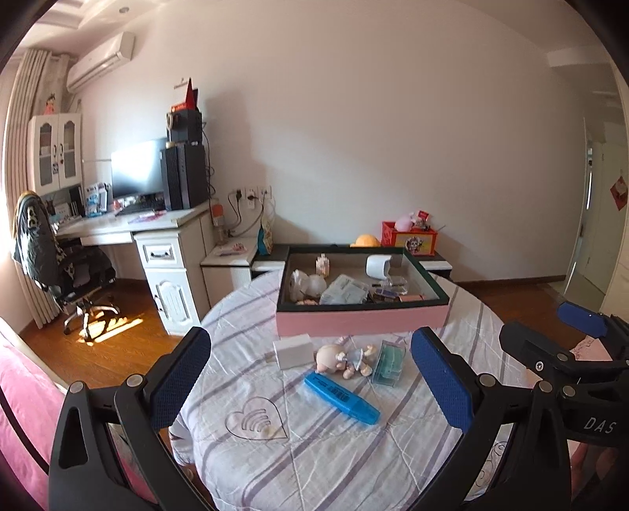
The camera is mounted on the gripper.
**Question:** Estimate the white charger at (293, 352)'s real width, not how big it looks in the image. Answer in mm. Return JSON.
**Answer:** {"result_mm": 52}

**Question:** Which is further into the scene, the small doll at (340, 358) or the pink box at (362, 322)? Return JSON.
**Answer:** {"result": "pink box"}

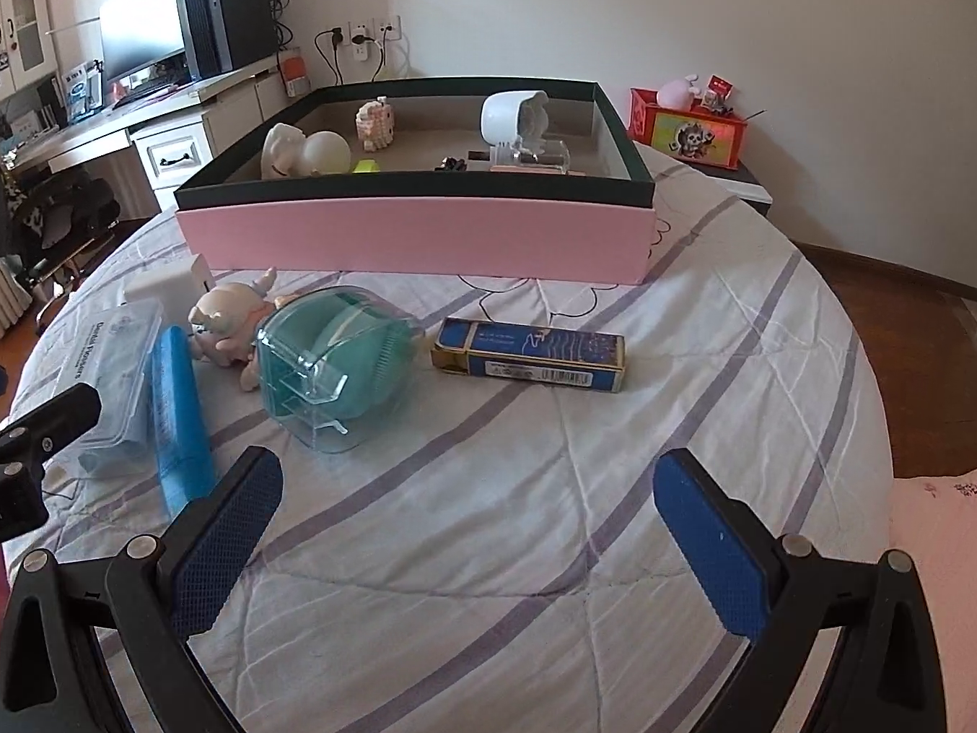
**Question:** Which is further into the scene, the smooth blue tube at (181, 410) or the glossy pig-like figurine at (228, 323)? Return JSON.
**Answer:** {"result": "glossy pig-like figurine"}

